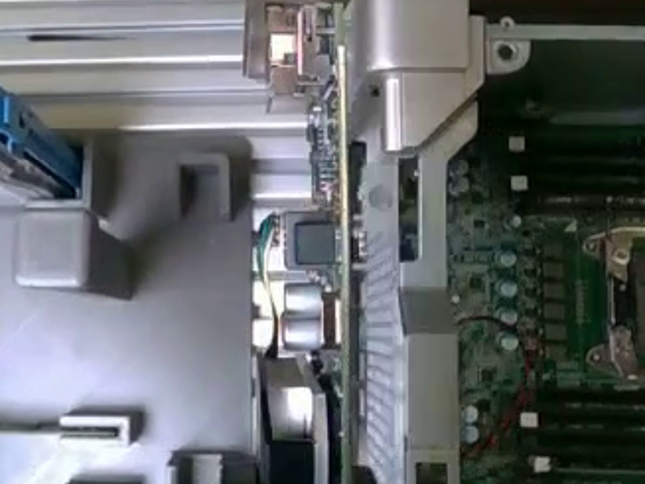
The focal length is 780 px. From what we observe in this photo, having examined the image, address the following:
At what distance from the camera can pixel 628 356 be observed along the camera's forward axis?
1.333ft

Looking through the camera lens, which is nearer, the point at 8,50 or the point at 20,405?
the point at 20,405

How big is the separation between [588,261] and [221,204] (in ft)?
0.62

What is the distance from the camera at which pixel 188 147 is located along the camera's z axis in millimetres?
425

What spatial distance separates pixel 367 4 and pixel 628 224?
0.21 metres

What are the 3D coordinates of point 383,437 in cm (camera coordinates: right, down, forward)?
(2.1, 6.9, 28.4)

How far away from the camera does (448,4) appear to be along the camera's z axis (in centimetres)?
26.6

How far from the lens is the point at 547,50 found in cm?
28.0

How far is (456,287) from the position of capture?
40.9cm

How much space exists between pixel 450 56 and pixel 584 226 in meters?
0.18

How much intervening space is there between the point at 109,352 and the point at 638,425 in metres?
0.27

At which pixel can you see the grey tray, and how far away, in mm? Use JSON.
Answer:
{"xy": [4, 378], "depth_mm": 403}

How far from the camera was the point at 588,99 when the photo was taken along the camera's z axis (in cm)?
36.9

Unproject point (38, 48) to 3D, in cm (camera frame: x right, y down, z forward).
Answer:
(-16.5, -11.2, 43.1)

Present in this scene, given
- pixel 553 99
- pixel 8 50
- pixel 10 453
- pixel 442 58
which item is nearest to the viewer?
pixel 442 58

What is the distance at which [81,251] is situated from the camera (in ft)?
0.90

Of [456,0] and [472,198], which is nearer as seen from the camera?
[456,0]

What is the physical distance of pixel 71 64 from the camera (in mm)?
431
